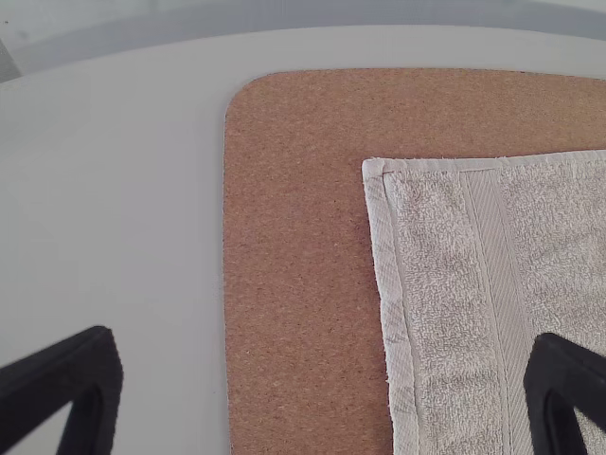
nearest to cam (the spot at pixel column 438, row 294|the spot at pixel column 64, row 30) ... The spot at pixel column 438, row 294
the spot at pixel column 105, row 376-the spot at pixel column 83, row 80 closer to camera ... The spot at pixel column 105, row 376
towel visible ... 1
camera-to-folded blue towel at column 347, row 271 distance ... Not found
